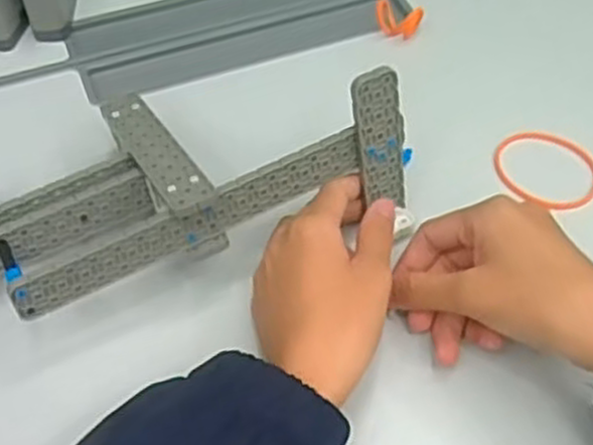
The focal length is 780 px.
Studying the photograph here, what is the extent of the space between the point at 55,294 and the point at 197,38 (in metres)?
0.25

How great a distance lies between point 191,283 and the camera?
1.415 ft

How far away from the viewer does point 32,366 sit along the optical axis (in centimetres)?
40.8

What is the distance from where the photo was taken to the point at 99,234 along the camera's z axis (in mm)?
426

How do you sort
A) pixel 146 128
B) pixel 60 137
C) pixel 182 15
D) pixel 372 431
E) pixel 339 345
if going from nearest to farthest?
pixel 339 345, pixel 372 431, pixel 146 128, pixel 60 137, pixel 182 15

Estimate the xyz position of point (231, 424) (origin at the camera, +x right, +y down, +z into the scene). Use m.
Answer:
(-0.028, 0.085, 0.321)

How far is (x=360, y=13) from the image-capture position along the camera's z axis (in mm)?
570

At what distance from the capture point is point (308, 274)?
0.37m

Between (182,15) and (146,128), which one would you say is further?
(182,15)

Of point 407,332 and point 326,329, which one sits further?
point 407,332

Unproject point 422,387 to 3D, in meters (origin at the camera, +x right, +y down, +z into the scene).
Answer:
(0.065, 0.086, 0.404)

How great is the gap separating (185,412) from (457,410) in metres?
0.15

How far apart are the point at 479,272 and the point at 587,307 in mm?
51

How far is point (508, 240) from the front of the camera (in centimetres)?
37.6

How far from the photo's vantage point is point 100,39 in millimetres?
556

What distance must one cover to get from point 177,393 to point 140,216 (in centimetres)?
12.0

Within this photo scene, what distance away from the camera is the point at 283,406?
32.6 cm

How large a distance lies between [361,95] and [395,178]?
61mm

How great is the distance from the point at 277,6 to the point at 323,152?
0.666 feet

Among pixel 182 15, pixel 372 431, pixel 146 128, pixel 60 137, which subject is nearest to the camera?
pixel 372 431

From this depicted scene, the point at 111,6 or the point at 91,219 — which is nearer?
the point at 91,219

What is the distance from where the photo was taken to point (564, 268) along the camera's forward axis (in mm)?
364

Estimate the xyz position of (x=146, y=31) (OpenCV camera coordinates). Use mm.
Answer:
(-109, -138, 565)
